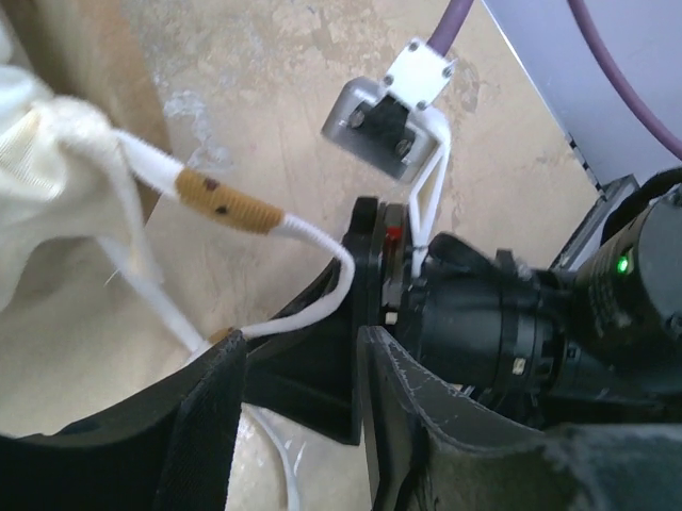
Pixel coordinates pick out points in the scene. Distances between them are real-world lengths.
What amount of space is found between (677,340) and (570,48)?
0.470 meters

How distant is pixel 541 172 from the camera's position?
46.2cm

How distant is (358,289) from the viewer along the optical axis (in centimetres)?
18.1

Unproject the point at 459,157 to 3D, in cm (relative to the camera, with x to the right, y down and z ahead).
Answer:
(10.5, -8.7, 40.7)

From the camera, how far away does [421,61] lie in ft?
0.481

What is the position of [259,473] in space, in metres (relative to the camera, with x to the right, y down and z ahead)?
(-0.049, 0.130, 0.270)

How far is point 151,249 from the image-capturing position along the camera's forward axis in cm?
26.4

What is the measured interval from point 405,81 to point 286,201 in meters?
0.174

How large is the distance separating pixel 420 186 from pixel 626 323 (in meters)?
0.081

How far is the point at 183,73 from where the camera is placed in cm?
29.4

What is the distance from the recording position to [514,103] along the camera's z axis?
1.514 ft

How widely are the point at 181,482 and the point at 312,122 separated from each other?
0.968 ft

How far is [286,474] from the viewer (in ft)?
0.911

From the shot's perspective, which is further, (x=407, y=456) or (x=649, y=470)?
(x=407, y=456)

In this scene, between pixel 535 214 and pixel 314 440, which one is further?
pixel 535 214

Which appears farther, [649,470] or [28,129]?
[28,129]

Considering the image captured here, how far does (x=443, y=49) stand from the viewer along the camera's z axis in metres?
0.148

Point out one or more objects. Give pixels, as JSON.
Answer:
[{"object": "white tie", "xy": [226, 202]}]
